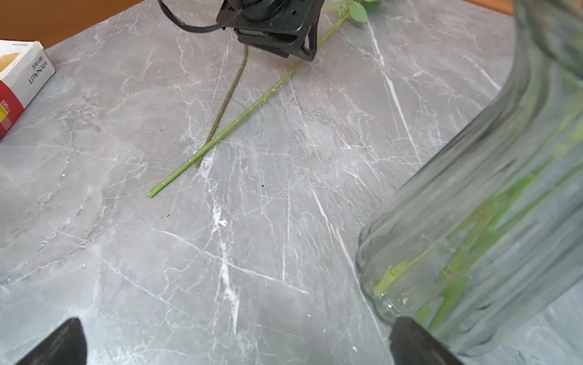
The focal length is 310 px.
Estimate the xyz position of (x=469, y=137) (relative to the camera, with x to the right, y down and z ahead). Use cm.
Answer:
(7.7, -2.0, 15.3)

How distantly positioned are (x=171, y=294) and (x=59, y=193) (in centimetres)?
16.1

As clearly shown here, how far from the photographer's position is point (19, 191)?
10.93 inches

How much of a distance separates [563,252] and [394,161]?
0.640ft

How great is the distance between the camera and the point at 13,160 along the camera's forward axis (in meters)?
0.295

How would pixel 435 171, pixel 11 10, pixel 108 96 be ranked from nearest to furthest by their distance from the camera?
pixel 435 171 < pixel 108 96 < pixel 11 10

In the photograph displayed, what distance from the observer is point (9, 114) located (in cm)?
31.3

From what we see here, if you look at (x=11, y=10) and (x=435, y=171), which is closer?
(x=435, y=171)

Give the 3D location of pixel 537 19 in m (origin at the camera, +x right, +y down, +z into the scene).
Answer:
(0.064, -0.041, 0.092)

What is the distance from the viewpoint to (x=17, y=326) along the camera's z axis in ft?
0.721

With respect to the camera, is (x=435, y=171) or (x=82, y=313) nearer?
(x=435, y=171)

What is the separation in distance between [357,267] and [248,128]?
0.175 m

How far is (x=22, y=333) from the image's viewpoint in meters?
0.218

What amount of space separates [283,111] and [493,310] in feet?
0.828

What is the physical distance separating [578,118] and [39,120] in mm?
453

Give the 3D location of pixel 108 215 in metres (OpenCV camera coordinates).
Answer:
(-0.176, 0.030, 0.275)

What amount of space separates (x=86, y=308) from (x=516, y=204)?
11.14 inches

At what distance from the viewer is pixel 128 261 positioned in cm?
25.5

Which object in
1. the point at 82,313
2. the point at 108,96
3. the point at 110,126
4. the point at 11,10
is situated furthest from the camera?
the point at 11,10

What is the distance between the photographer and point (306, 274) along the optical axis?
0.268 m

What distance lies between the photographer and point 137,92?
36.4 cm

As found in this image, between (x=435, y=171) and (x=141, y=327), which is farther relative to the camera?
(x=141, y=327)

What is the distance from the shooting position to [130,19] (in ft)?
1.481
